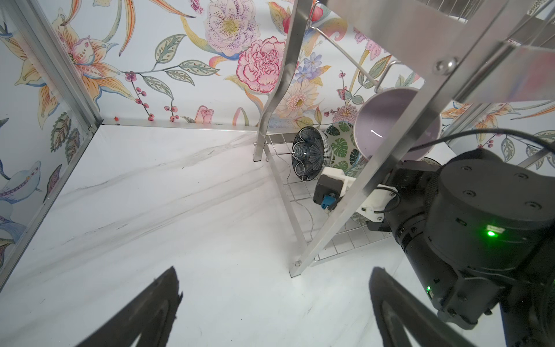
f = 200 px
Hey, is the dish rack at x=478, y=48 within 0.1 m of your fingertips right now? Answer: no
